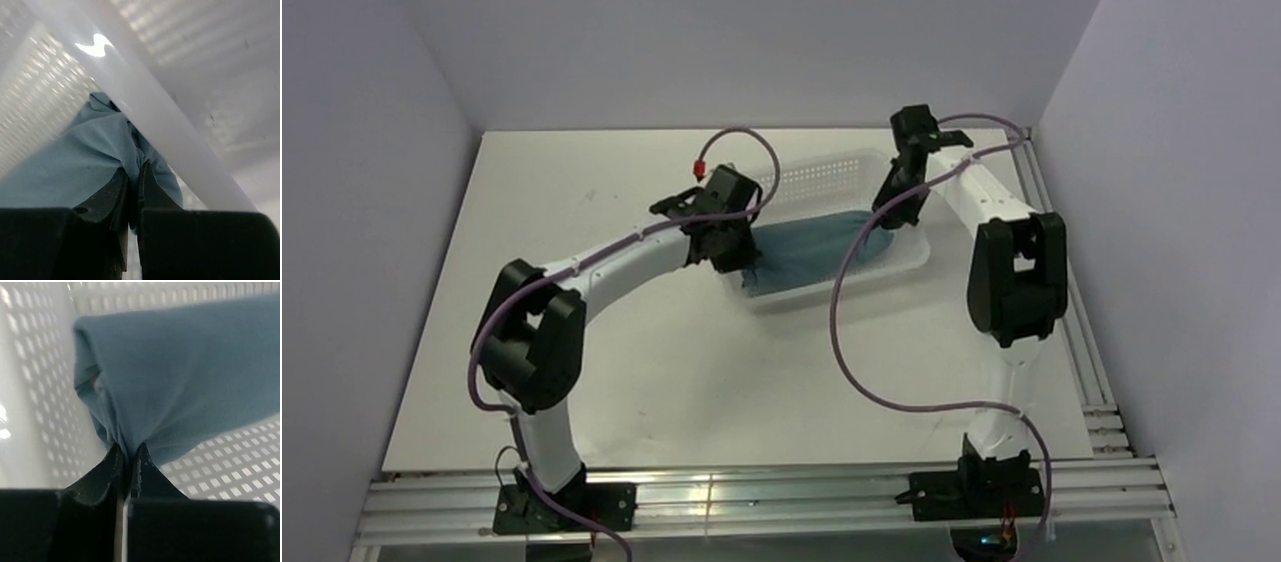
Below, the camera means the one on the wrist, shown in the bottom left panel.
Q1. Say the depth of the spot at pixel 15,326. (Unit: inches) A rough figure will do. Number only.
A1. 7

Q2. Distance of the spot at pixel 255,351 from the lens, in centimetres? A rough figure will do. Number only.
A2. 18

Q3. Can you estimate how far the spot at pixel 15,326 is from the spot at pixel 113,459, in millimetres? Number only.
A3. 133

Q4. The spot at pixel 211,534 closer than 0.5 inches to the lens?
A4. no

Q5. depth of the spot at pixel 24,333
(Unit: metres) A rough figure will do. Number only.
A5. 0.18

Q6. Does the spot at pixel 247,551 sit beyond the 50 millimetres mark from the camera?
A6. no

